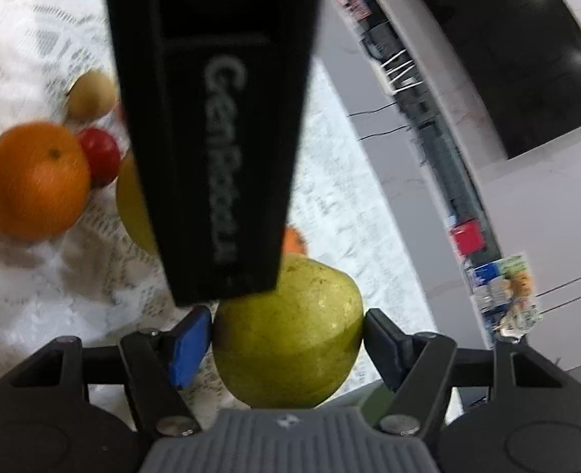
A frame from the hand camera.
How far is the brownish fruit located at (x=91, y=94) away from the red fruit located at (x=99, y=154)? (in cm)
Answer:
4 cm.
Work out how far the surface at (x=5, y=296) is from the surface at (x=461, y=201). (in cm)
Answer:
200 cm.
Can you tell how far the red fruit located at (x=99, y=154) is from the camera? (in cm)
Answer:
16 cm.
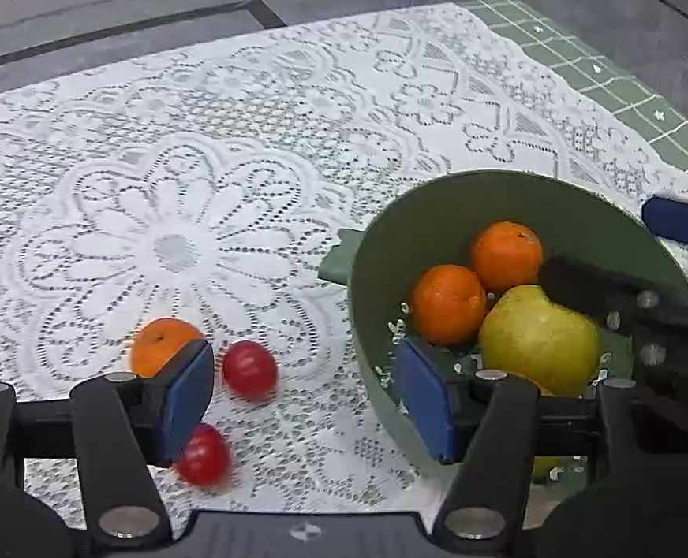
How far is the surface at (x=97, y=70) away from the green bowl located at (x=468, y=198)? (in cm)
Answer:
40 cm.
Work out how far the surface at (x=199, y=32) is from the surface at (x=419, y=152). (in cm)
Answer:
117 cm.
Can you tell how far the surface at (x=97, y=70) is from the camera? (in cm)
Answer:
53 cm.
